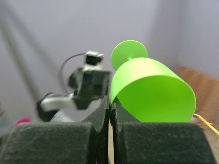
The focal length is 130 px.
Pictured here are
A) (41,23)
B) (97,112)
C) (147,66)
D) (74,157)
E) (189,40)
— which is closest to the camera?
(74,157)

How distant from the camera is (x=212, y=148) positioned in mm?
682

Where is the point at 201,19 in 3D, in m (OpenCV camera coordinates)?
(0.525, -0.375, 0.778)

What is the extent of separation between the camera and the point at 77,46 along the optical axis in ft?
2.556

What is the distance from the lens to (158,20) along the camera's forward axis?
0.851 metres

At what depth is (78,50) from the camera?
792 millimetres

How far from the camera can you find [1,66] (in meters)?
0.754

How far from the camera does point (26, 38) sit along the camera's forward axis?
693 millimetres

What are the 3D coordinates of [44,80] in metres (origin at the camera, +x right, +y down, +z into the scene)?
(-0.407, -0.020, 0.809)

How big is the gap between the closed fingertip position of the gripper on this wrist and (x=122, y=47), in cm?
13.9

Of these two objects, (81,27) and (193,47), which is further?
(193,47)

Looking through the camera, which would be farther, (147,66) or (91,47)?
(91,47)

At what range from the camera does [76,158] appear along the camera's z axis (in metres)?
0.029

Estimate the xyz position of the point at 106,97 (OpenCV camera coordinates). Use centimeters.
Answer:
(-0.6, 1.4, 13.8)

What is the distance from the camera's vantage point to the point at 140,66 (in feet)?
0.458

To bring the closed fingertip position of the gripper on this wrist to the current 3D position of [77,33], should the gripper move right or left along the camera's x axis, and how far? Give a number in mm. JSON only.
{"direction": "left", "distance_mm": 192}

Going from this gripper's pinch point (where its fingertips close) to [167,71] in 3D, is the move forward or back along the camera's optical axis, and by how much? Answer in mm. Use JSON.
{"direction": "back", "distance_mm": 23}

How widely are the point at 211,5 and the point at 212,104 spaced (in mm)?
553

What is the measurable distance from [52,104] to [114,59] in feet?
1.528

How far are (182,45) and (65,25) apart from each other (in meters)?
0.792

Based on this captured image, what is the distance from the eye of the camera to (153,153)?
30mm

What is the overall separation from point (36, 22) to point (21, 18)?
0.065 meters

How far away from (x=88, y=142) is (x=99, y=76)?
1.309ft

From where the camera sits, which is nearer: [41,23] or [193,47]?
[41,23]

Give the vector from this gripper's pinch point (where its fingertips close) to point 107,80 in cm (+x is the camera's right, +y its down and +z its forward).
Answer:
(-1.3, -2.8, 28.2)

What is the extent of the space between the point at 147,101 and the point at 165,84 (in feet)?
0.106

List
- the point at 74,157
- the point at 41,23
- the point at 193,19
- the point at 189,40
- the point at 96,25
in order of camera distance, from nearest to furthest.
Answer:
the point at 74,157, the point at 41,23, the point at 96,25, the point at 193,19, the point at 189,40
